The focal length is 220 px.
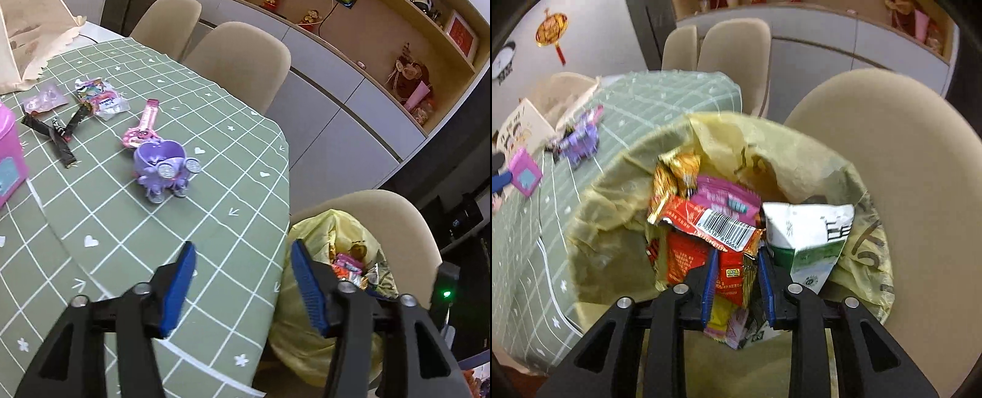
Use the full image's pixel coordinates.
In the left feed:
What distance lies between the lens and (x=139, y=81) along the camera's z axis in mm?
361

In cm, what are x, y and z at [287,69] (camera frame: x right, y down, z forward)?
(15.8, -47.3, 70.1)

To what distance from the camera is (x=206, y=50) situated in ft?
2.478

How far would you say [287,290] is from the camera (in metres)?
0.250

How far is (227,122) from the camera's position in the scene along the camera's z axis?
1.307 ft

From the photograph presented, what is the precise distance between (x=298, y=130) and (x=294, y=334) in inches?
40.58

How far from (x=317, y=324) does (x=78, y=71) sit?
0.536m

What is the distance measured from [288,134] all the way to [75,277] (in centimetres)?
113.5

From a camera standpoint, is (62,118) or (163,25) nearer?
(62,118)

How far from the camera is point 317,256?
24.0 cm

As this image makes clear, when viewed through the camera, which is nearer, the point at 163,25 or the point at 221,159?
the point at 221,159

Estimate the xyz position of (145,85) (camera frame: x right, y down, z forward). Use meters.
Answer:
(-0.197, -0.224, 0.363)

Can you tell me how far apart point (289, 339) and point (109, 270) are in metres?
0.227

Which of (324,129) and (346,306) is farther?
(324,129)

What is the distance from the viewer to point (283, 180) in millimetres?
369

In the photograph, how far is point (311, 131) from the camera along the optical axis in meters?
1.068

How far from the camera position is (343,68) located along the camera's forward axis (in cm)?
81.4

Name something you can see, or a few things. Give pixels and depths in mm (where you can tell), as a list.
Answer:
- clear colourful candy packet [100,98]
- green grid-pattern tablecloth [208,215]: 268 mm
- pale pink plastic wrapper [44,102]
- pink flat guitar-shaped package [143,126]: 277 mm
